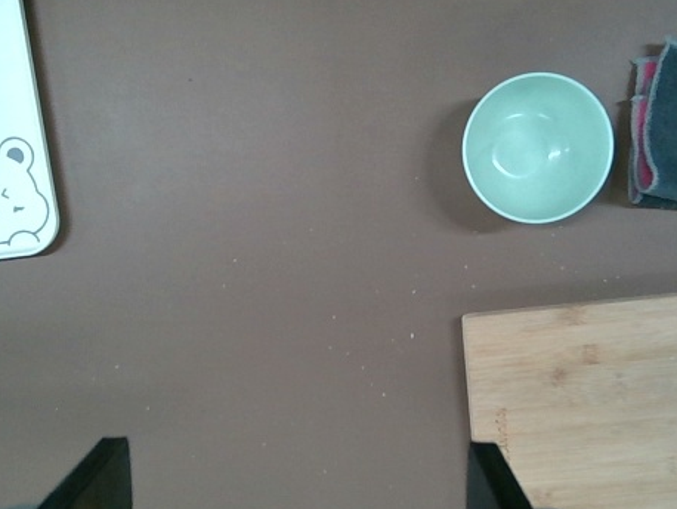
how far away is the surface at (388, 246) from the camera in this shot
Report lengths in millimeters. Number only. 528
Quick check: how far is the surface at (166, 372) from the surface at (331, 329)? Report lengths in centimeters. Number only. 16.7
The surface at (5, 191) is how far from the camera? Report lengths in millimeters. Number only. 540
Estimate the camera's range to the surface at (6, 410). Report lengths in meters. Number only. 0.570
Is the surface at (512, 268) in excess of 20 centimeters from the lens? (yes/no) Yes.
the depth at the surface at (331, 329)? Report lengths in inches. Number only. 21.3
